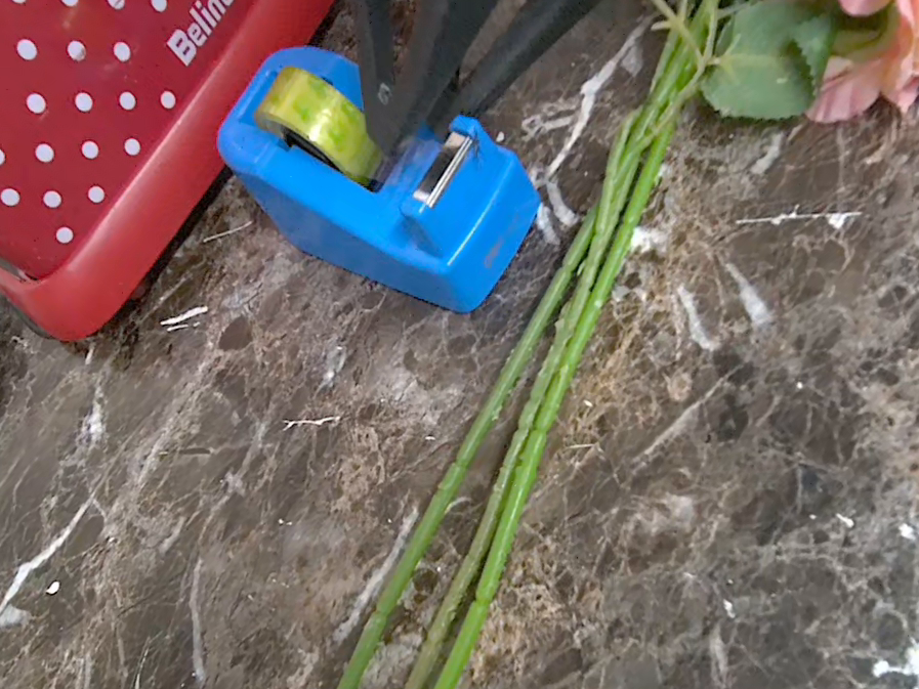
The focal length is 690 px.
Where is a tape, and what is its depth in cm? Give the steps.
Position in the image: (307, 115)
Edge pixels: (269, 90), (379, 153)
Size in the image = √((379 - 269)² + (153 - 90)²) = 127 px
True size ≈ 4.1 cm
Distance = focal length × true size / size in the image = 690 × 4.1 / 127 = 22.3 cm
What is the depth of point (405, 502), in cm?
23.4
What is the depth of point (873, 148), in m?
0.213
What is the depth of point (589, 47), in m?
0.272
